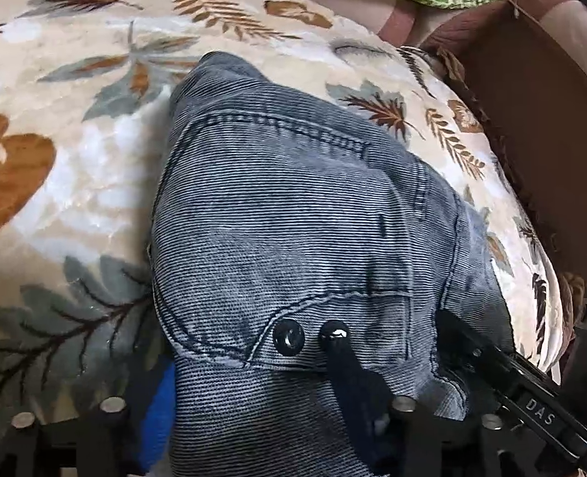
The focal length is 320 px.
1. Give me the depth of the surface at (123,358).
11.2 centimetres
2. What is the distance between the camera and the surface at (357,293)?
12.7 centimetres
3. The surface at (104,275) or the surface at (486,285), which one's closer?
The surface at (104,275)
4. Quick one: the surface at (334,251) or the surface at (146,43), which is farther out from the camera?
The surface at (146,43)
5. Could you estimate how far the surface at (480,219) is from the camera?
23.5 centimetres
